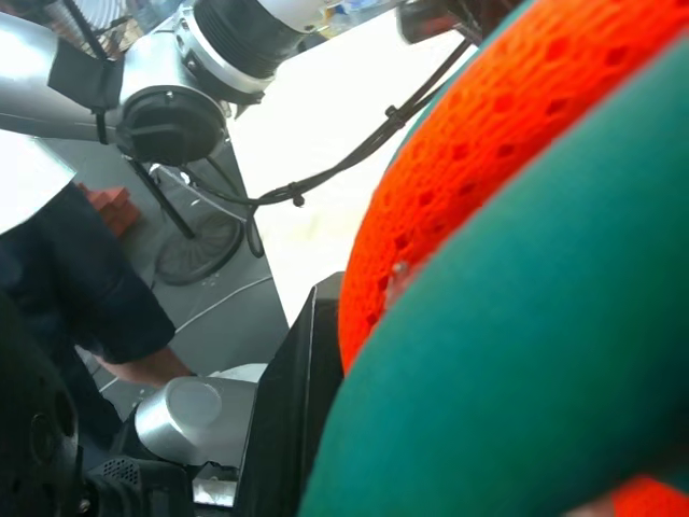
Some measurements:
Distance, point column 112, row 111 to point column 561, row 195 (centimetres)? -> Around 28.2cm, point to point.
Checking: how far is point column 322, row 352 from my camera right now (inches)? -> It's about 2.6in away.
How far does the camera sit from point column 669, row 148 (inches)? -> That's 1.7in.
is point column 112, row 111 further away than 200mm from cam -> yes
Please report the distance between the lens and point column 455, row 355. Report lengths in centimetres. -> 4.6cm, roughly.
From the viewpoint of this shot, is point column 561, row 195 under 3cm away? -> no
